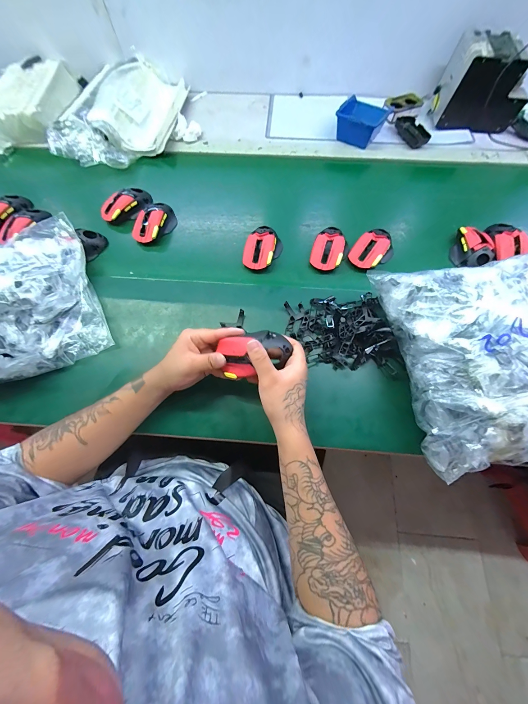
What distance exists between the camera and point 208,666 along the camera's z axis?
0.189 m

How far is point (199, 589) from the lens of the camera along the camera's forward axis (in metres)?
0.234

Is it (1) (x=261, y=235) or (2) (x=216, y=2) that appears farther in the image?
(2) (x=216, y=2)

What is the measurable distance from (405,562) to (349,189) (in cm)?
127.3

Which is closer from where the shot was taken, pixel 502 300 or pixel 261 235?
pixel 502 300

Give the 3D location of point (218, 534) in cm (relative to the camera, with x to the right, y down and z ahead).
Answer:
(-5.7, 22.8, 33.6)

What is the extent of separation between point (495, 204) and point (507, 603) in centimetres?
132.2

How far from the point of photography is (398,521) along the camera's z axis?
1.000 meters

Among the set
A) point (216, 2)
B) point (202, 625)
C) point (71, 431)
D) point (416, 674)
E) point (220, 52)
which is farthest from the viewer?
point (416, 674)

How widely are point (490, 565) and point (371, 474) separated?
1.550ft

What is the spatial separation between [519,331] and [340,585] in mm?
367

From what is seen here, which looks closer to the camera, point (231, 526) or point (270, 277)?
point (231, 526)

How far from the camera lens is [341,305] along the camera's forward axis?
1.603 feet

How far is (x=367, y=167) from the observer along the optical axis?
67.1cm

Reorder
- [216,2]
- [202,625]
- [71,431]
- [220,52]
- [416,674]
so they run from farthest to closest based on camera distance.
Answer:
[416,674]
[220,52]
[216,2]
[71,431]
[202,625]

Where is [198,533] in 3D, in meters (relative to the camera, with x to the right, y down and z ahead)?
(-0.074, 0.204, 0.302)

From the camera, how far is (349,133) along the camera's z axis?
0.622 m

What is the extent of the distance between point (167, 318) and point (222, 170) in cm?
41.9

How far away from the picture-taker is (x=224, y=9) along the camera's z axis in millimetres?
618

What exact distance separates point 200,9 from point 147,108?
0.258 meters

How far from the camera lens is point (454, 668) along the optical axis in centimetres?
83.7

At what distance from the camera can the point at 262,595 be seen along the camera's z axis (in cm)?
28.6

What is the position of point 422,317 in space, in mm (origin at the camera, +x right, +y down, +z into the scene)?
(239, -54, 388)
